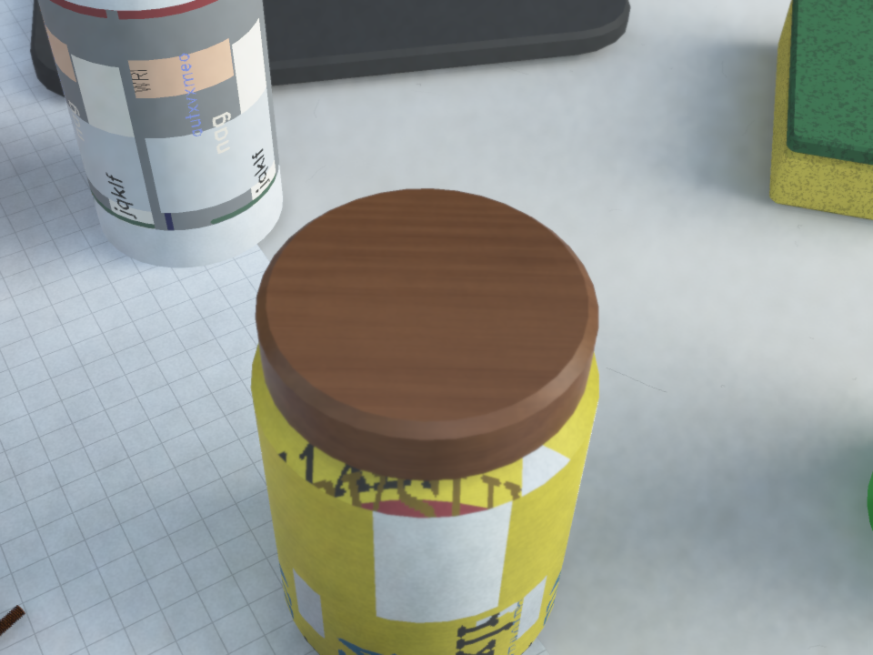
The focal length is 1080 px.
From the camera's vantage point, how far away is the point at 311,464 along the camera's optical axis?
0.592 ft

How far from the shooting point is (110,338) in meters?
0.30

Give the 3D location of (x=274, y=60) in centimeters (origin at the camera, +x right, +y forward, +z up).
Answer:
(-5.6, 37.4, 9.3)

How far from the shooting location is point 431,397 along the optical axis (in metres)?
0.17

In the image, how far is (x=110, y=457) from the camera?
0.27 m

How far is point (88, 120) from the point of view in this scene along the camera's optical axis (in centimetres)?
28.6

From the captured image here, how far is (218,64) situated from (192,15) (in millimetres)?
17

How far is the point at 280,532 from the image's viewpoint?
0.21 m

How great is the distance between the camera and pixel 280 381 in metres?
0.17

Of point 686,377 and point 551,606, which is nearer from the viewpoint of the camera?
point 551,606

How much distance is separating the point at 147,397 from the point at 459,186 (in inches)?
4.88

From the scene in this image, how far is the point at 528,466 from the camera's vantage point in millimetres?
180

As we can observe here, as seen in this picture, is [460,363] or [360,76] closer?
[460,363]

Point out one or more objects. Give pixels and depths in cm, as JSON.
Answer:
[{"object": "jar", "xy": [424, 421], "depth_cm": 16.4}]

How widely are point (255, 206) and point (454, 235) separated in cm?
13.7

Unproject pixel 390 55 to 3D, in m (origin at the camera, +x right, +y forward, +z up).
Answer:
(-0.016, 0.380, 0.096)

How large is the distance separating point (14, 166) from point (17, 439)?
112 millimetres

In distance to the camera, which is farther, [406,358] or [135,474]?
[135,474]
